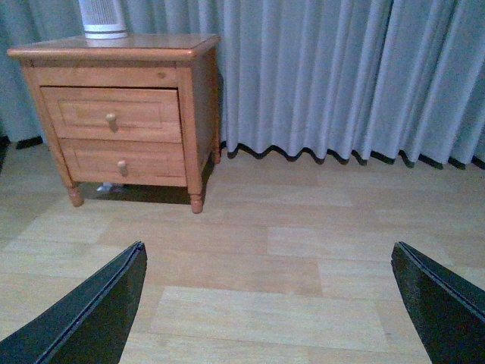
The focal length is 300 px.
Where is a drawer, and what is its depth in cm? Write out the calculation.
Position in the image: (85, 113)
Opposite edges: (49, 112), (179, 116)
Size in pixels = √((179 − 49)² + (116 − 112)²) = 130 px
Real size ≈ 35.9 cm
Distance = focal length × real size ÷ size in pixels = 300 × 35.9 ÷ 130 = 82.8 cm
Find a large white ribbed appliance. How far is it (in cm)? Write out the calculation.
Position in the image: (103, 20)
Opposite edges: (83, 21), (122, 15)
Size in pixels = √((122 − 83)² + (21 − 15)²) = 39 px
Real size ≈ 11.2 cm
Distance = focal length × real size ÷ size in pixels = 300 × 11.2 ÷ 39 = 86.2 cm
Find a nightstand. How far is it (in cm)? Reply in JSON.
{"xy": [126, 105], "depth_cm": 79.3}
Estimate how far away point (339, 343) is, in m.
0.62
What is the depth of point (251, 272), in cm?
78.8
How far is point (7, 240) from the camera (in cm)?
88.7
